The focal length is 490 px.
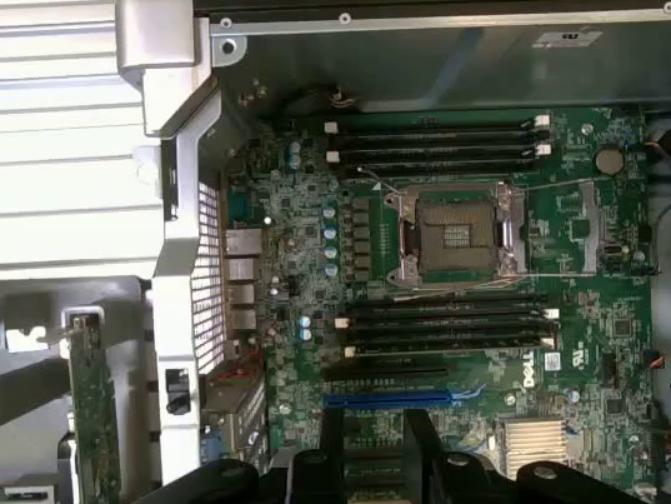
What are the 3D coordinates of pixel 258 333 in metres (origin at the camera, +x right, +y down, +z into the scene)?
(-0.055, 0.058, 0.349)

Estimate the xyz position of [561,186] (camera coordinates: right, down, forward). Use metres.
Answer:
(0.164, -0.047, 0.356)

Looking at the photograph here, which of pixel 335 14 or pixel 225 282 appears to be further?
pixel 225 282

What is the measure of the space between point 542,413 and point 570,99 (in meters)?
0.23

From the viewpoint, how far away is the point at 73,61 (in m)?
0.38

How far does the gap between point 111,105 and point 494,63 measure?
11.07 inches

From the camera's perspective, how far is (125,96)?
38.2cm

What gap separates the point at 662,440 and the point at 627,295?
0.11 meters

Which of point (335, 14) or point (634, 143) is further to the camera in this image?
point (634, 143)

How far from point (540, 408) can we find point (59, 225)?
0.39 meters

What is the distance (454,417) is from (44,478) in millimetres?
308

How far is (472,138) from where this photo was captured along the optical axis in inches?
13.99

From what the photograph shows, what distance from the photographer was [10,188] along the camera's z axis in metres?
0.38

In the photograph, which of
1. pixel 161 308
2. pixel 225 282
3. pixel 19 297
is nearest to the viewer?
pixel 161 308

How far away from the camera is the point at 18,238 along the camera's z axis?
0.38 metres

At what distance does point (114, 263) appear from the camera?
1.248 feet

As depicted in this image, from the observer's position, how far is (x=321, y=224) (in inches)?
14.04

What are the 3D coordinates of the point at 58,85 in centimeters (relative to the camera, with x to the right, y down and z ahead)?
(-21.4, -12.8, 38.3)

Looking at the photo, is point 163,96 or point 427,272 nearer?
point 163,96

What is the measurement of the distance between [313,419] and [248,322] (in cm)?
8.7

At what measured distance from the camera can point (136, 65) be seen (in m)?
0.21

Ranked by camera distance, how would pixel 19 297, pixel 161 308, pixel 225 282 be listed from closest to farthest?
pixel 161 308 → pixel 225 282 → pixel 19 297

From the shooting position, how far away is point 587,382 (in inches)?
13.90
